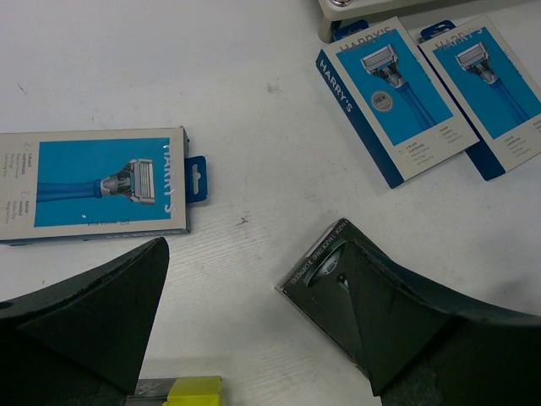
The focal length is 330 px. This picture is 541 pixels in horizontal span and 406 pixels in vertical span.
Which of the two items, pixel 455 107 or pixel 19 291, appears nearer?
pixel 19 291

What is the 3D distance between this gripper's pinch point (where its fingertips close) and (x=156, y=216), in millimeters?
215

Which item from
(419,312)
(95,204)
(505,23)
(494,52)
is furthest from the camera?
(505,23)

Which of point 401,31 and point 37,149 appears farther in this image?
point 401,31

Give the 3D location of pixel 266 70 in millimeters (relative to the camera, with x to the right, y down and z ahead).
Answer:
(-3, -173, 421)

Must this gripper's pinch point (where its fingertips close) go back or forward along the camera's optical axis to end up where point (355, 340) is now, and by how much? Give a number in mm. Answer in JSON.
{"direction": "forward", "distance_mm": 158}

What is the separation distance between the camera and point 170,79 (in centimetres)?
40.6

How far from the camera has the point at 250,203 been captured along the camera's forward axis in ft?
1.252

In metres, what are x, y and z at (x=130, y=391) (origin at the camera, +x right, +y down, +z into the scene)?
(-0.046, 0.061, 0.110)

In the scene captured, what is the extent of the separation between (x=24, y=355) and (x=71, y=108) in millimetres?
400

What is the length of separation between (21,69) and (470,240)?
574 millimetres

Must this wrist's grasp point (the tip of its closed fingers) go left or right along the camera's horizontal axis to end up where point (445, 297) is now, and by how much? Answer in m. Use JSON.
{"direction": "right", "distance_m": 0.050}

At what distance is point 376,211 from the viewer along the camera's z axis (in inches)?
15.50

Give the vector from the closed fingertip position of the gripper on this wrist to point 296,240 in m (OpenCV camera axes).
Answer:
(0.036, 0.021, 0.228)

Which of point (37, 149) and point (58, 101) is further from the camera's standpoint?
point (58, 101)

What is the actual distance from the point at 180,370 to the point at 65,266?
0.532 ft

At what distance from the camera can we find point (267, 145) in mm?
399

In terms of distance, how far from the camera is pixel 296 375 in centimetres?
34.6

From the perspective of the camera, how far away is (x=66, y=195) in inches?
13.07

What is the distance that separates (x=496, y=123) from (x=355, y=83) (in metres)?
0.179

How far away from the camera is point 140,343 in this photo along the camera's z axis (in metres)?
0.117

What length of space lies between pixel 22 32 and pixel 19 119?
0.380 ft

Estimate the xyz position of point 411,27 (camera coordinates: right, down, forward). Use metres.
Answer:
(0.196, -0.247, 0.453)

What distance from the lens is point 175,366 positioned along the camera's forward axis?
1.105ft

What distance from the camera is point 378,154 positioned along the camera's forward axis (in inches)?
15.44

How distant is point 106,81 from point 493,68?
1.572 ft

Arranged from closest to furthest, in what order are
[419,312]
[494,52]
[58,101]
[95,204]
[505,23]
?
1. [419,312]
2. [95,204]
3. [58,101]
4. [494,52]
5. [505,23]
